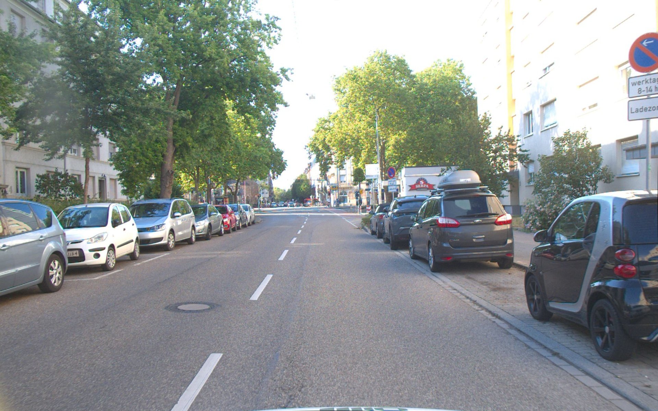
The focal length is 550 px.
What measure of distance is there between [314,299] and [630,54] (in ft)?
20.3

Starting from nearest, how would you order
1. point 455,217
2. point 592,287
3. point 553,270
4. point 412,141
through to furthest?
1. point 592,287
2. point 553,270
3. point 455,217
4. point 412,141

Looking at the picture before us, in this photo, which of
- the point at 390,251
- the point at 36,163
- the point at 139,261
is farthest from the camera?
the point at 36,163

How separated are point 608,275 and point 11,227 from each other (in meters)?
8.42

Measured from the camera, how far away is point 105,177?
1832 inches

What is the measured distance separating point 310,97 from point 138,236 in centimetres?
2677

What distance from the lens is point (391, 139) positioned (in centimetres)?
6053

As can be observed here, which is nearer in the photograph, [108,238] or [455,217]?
[455,217]

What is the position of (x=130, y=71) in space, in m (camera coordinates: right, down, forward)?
(-8.07, -4.95, 21.92)

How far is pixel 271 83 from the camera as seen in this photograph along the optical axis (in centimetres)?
3310

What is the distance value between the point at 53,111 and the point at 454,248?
18934 mm

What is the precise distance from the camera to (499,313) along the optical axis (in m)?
7.64

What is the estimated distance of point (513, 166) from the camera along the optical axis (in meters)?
36.8

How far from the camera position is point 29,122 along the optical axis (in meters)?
23.2

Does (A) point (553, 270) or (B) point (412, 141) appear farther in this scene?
(B) point (412, 141)

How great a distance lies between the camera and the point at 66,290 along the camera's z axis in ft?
32.5

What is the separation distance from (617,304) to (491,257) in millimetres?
6739

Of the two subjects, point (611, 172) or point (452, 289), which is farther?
point (611, 172)

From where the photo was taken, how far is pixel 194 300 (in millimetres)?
8547

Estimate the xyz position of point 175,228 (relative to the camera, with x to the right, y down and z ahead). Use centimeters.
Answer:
(-526, 84, 1837)

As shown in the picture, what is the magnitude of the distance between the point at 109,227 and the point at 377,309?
26.0 feet

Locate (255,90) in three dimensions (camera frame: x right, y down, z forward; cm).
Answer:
(-478, -650, 3372)

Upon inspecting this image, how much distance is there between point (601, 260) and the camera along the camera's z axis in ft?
17.1
